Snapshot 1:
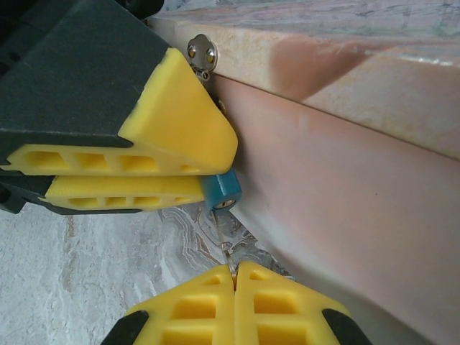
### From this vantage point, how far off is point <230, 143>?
9.7cm

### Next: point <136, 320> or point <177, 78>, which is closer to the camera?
Point <136, 320>

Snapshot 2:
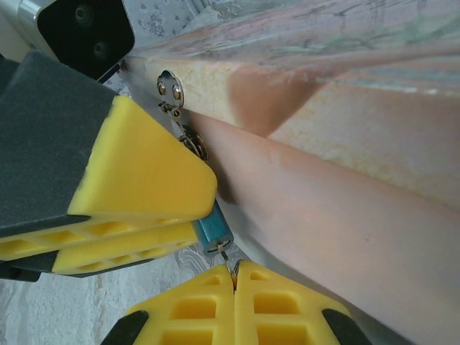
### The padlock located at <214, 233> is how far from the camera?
8.7cm

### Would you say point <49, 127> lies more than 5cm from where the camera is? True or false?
True

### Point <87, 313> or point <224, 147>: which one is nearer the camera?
Point <224, 147>

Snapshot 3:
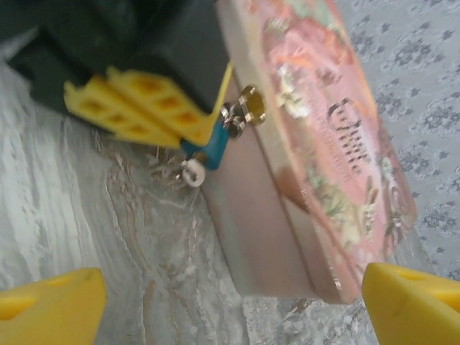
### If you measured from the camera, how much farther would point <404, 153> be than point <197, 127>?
38.0cm

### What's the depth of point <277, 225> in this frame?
16.3cm

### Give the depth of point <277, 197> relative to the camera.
16.0cm

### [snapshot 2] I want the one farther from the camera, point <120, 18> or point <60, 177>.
Point <120, 18>

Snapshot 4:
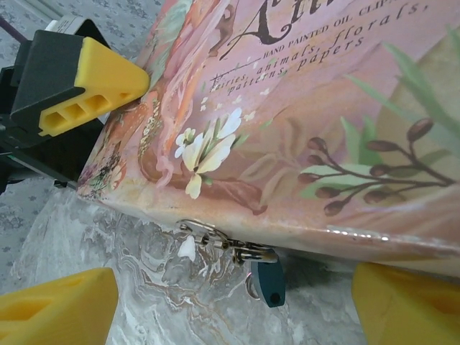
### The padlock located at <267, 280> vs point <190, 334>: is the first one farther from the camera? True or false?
False

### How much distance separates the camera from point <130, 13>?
61.0cm

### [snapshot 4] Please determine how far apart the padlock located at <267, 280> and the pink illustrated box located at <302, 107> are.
8.1cm

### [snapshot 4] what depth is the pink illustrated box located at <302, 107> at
6.9cm

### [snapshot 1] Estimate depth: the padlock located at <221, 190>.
9.7cm

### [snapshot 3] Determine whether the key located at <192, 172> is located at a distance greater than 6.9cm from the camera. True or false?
True

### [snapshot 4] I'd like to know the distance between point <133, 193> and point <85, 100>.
7.4cm

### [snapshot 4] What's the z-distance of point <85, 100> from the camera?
15.2cm

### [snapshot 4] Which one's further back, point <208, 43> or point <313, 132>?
Point <208, 43>

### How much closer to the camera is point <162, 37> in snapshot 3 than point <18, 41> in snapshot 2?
3.4cm

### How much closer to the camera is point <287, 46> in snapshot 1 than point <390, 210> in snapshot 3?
15.6cm

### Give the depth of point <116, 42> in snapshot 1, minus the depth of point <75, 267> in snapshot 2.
-2.5cm

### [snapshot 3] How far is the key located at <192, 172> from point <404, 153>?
49.1cm

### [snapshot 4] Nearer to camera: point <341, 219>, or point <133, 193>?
Point <341, 219>

